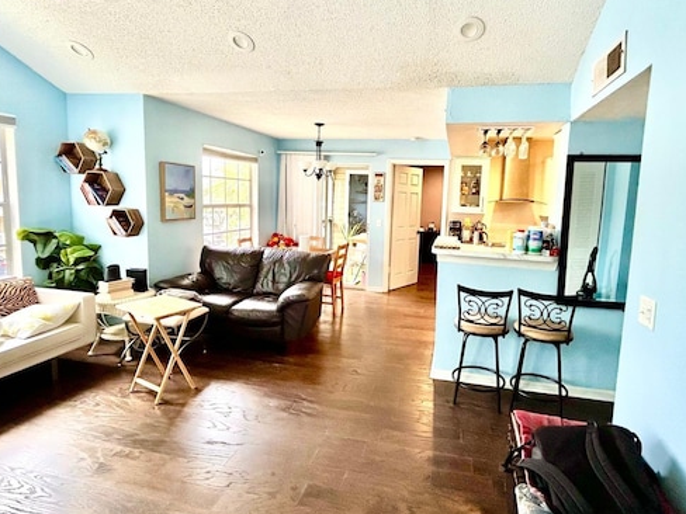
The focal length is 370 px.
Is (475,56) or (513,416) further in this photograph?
(475,56)

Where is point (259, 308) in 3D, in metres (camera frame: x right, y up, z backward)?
(-0.78, -0.48, -3.78)

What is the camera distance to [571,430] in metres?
1.34

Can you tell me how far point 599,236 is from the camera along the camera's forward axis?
8.82ft

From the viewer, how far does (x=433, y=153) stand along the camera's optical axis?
5.59 metres

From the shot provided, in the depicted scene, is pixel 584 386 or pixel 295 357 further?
pixel 295 357

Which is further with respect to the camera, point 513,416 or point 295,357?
point 295,357

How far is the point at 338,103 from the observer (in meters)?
3.74

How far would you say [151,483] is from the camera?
84.3 inches

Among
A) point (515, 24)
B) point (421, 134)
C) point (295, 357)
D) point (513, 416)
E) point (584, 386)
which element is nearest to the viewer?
point (513, 416)

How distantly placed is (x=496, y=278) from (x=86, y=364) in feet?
12.0

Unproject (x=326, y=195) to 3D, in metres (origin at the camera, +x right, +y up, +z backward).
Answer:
(-0.23, 1.05, -6.32)

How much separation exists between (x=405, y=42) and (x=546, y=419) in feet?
8.09

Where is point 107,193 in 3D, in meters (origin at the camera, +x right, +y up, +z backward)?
(-2.22, 0.63, -3.84)

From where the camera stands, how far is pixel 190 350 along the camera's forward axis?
3913 millimetres

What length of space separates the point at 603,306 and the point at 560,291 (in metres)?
0.32

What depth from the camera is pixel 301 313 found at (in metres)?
3.77

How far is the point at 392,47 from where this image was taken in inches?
101

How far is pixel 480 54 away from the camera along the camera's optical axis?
97.7 inches

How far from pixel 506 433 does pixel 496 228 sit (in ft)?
8.12

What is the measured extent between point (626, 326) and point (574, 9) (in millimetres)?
1851

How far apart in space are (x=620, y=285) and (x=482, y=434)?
153cm

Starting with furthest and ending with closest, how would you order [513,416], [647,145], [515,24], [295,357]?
[295,357] > [515,24] > [513,416] > [647,145]
